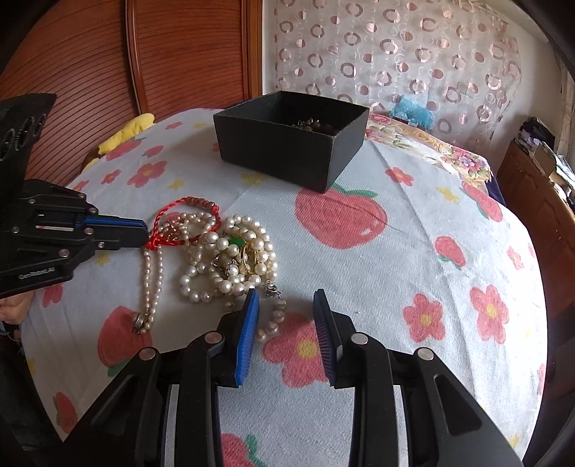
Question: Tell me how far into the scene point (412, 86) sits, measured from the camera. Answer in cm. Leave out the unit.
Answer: 128.8

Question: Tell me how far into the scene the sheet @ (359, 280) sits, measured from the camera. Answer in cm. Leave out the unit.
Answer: 13.7

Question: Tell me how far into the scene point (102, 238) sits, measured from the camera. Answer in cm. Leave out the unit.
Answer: 11.0

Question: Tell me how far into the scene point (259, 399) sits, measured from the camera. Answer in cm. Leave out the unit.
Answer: 9.2

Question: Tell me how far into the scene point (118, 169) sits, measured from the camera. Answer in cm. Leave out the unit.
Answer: 23.9

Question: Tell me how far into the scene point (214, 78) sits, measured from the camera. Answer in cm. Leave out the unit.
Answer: 86.7

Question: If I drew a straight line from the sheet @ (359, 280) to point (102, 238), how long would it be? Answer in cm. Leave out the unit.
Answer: 17.4

